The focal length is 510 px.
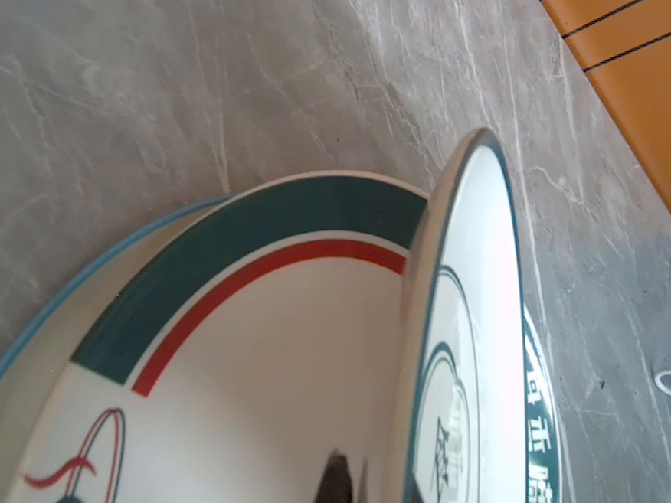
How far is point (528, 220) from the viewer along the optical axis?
0.314 m

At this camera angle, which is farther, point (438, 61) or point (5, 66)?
point (438, 61)

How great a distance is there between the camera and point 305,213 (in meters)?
0.171

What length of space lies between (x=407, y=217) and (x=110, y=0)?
5.14 inches

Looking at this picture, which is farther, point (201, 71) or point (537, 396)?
point (537, 396)

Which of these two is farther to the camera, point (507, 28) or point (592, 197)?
point (592, 197)

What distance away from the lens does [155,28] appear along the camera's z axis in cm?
19.0

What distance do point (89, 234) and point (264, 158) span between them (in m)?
0.070

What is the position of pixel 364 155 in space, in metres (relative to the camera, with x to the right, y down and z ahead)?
(0.014, -0.044, 0.241)

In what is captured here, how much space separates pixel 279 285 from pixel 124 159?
0.068m

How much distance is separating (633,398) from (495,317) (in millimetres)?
244

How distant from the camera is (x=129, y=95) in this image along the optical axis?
182 millimetres

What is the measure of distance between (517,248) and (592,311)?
18.6 centimetres

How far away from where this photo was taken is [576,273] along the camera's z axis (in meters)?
0.337

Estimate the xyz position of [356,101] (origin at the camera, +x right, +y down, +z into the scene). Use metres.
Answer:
(0.011, -0.068, 0.243)

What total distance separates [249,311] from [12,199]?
3.03 inches

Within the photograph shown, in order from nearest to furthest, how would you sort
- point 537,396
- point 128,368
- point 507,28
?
point 128,368
point 537,396
point 507,28

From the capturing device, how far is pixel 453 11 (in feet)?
0.970

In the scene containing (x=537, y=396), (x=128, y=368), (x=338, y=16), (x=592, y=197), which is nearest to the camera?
(x=128, y=368)

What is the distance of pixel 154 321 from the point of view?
141 mm

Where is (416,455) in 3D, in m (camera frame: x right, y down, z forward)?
(0.012, 0.026, 0.075)

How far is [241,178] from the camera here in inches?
8.04

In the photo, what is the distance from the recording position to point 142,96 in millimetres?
185
